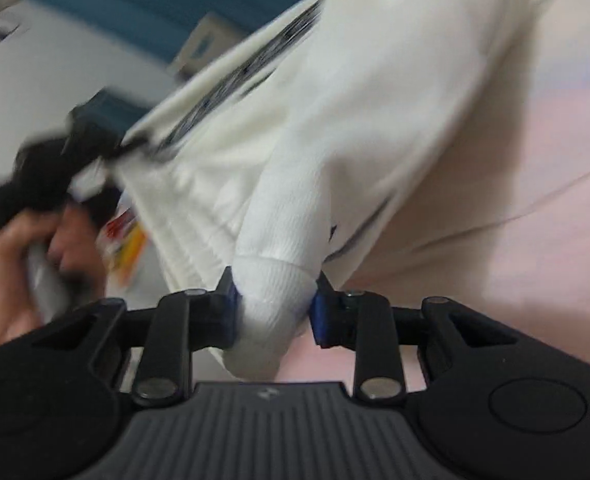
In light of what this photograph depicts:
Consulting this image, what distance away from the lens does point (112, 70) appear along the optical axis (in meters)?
1.736

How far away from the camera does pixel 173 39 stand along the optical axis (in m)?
1.715

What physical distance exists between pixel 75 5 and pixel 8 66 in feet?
1.632

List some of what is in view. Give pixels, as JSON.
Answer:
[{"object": "pastel bedspread", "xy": [574, 185]}, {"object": "person", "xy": [40, 228]}, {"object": "white sweatshirt", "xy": [393, 82]}]

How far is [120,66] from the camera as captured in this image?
1764 mm

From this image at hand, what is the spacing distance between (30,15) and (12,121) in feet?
2.489

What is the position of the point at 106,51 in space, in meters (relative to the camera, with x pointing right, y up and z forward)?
(-1.031, 1.019, 1.740)

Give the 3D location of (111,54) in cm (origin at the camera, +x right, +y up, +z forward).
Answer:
(-100.3, 99.9, 175.1)

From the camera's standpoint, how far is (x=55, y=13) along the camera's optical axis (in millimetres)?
1595

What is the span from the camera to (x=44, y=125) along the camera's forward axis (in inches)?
58.52

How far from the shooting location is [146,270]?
3.834 ft

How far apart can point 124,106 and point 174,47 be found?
16.61 inches

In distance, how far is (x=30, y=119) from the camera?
1455 millimetres

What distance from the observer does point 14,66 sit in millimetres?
1453
